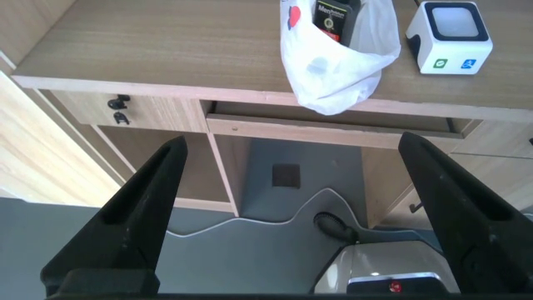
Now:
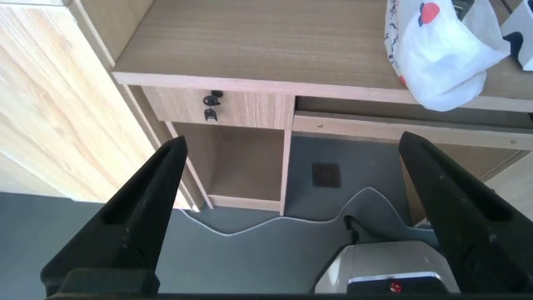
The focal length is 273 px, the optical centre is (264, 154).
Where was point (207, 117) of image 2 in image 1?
[119, 121]
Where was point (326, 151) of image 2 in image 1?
[288, 152]
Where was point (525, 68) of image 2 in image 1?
[422, 71]
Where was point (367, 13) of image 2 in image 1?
hidden
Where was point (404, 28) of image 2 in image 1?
[281, 31]
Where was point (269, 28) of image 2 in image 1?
[181, 32]
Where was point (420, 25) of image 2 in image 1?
[289, 28]
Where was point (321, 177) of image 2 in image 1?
[280, 179]
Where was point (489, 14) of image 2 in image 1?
[391, 16]
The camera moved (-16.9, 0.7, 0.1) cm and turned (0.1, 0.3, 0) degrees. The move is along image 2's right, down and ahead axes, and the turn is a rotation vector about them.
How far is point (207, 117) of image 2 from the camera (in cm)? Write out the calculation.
Match in image 1: (119, 121)
Lens distortion: small
Corrected for the turn = (119, 121) rotated by (-0.1, -0.3, 0) degrees = (117, 121)
Parallax in x = 117 - 207 = -90 px
Pixels from centre = 117 - 264 = -147 px
Depth = (focal length * move right - pixels from centre * move ahead) / parallax = (273 * (-16.9) - (-147) * 0.1) / (-90) = (-4613.7 - (-14.7)) / (-90) = -4599 / (-90) = 51.1 cm
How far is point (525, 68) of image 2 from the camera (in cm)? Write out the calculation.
Match in image 1: (422, 71)
Lens distortion: small
Corrected for the turn = (422, 71) rotated by (-0.1, -0.3, 0) degrees = (420, 72)
Parallax in x = 420 - 525 = -105 px
Pixels from centre = 420 - 264 = 156 px
Depth = (focal length * move right - pixels from centre * move ahead) / parallax = (273 * (-16.9) - 156 * 0.1) / (-105) = (-4613.7 - 15.6) / (-105) = -4629.3 / (-105) = 44.1 cm
